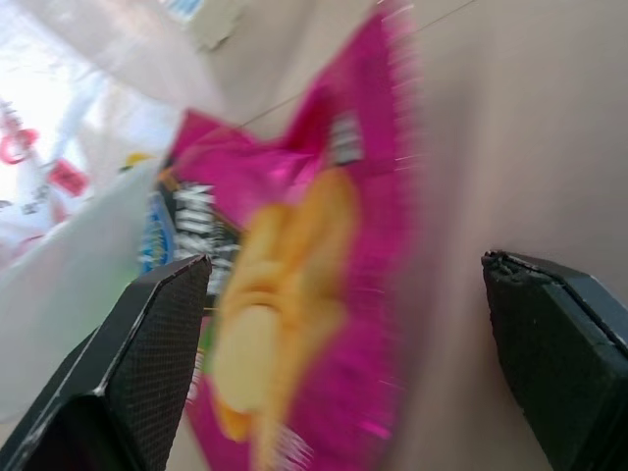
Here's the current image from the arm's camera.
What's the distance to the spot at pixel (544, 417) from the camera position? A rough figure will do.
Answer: Approx. 7 cm
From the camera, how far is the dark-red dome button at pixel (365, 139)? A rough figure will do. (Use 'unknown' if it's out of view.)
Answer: unknown
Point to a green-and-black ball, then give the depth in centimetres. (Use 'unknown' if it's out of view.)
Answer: unknown
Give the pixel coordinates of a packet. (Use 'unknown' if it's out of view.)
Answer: (294, 284)
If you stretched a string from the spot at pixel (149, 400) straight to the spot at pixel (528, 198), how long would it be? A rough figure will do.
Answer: Approx. 10 cm
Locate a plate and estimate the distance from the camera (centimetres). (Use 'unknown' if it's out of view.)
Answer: unknown
